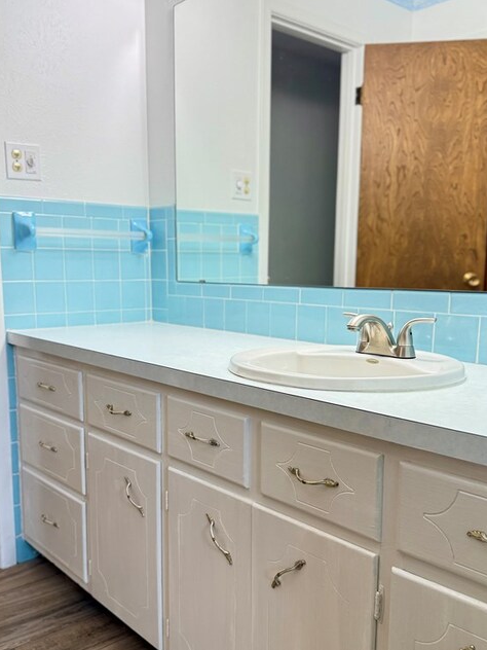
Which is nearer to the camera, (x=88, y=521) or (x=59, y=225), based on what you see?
(x=88, y=521)

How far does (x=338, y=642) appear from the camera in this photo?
1.03 m

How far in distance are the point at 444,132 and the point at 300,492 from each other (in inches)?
35.4

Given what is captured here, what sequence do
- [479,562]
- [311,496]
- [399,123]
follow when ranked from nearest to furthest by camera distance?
[479,562] < [311,496] < [399,123]

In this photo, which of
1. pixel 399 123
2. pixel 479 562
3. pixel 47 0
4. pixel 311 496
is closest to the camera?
pixel 479 562

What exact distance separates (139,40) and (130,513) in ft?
5.68

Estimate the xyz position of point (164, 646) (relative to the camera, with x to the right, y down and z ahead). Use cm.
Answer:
(-19, 79, 147)

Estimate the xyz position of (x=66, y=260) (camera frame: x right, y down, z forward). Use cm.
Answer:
(-63, -23, 219)

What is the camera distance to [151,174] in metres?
2.39

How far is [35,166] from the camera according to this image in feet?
6.87

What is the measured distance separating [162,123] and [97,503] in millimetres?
1384

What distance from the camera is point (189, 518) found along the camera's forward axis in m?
1.36

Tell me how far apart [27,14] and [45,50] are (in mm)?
115

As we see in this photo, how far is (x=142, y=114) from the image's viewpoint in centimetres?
237

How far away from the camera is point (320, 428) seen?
1.05 m

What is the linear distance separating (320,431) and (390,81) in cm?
97

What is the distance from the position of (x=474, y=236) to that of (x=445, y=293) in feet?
0.47

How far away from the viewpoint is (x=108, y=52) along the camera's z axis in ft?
7.41

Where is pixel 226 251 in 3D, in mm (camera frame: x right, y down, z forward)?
(-58, -245, 2088)

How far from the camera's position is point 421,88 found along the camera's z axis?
4.91 feet

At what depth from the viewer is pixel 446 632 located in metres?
0.88

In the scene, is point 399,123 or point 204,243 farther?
point 204,243
